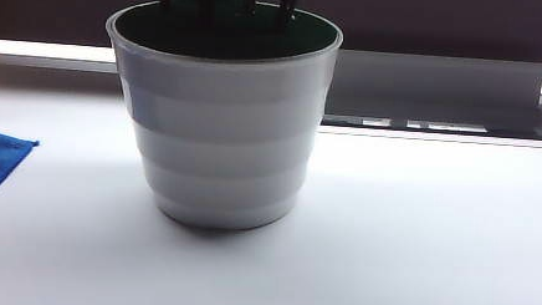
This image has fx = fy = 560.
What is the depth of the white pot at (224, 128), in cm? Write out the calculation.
Actual size ≈ 12.4 cm
Opposite edges: (129, 114), (315, 130)
Size in the image = √((315 − 129)² + (130 − 114)²) = 187 px
Distance = focal length × actual size / size in the image = 560 × 12.4 / 187 = 37.1 cm
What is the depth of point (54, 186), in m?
0.43
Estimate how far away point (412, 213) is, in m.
0.44
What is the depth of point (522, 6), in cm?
65.4
